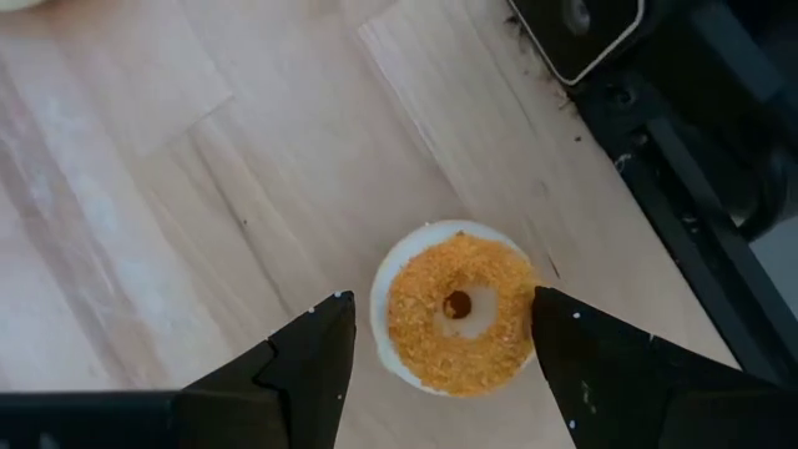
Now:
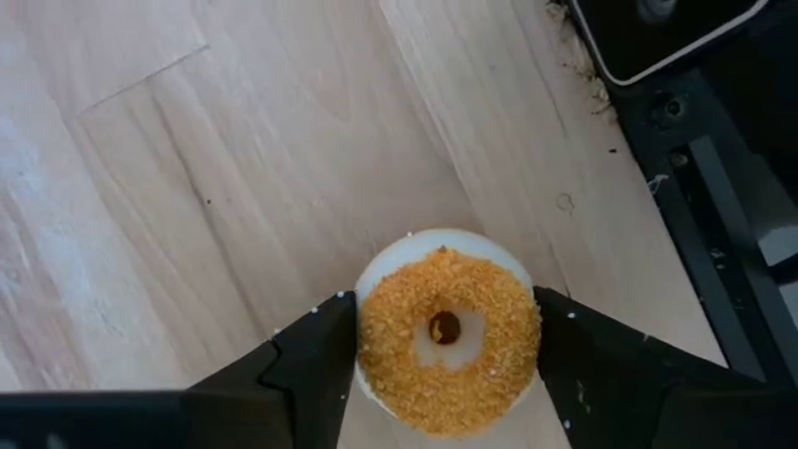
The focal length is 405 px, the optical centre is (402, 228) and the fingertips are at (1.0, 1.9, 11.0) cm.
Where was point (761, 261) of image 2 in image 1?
[729, 222]
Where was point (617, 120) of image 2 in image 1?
[578, 112]
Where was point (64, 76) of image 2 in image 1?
[125, 136]
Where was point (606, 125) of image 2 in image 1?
[569, 118]
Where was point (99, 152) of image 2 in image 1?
[156, 193]
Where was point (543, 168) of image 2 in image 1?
[518, 162]
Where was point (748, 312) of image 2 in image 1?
[723, 271]
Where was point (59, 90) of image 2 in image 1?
[122, 147]
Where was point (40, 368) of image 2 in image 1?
[128, 372]
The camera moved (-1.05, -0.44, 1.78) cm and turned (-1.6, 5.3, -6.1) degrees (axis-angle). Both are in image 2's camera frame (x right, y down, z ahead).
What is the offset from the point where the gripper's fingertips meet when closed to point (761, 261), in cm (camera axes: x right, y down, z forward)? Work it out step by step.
Same point in image 1: (729, 222)
Lens distortion: small
Without the rotation = (729, 222) rotated by (1.6, -5.3, 6.1) degrees = (671, 242)
Parallax in x = 671 - 761 = -90 px
Pixels from centre = 671 - 402 = 269 px
Depth = (focal length · move right - pixels from centre · move ahead) / parallax = (405 · (-1.05) - 269 · 1.78) / (-90) = (-425.25 - 478.82) / (-90) = -904.07 / (-90) = 10.0 cm
Right of the camera = (x - centre x) · depth / focal length = (761 - 402) · 10.0 / 405 = 8.9 cm
Down from the camera = (y - centre y) · depth / focal length = (261 - 228) · 10.0 / 405 = 0.8 cm
From the fingertips = (right, down, depth) - fingertips = (8.9, 0.8, 10.0) - (1.0, 1.9, 11.0) = (7.9, -1.1, -1.0) cm
Between the fingers? no
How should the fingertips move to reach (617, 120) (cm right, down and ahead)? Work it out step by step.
Same point in image 1: (578, 112)
Lens distortion: small
Without the rotation = (578, 112) rotated by (1.6, -5.3, 6.1) degrees = (548, 121)
Parallax in x = 548 - 617 = -69 px
Pixels from centre = 548 - 402 = 146 px
Depth = (focal length · move right - pixels from centre · move ahead) / parallax = (405 · (-1.05) - 146 · 1.78) / (-69) = (-425.25 - 259.88) / (-69) = -685.13 / (-69) = 9.9 cm
Right of the camera = (x - centre x) · depth / focal length = (617 - 402) · 9.9 / 405 = 5.3 cm
Down from the camera = (y - centre y) · depth / focal length = (120 - 228) · 9.9 / 405 = -2.6 cm
From the fingertips = (right, down, depth) - fingertips = (5.3, -2.6, 9.9) - (1.0, 1.9, 11.0) = (4.3, -4.5, -1.1) cm
Between the fingers? no
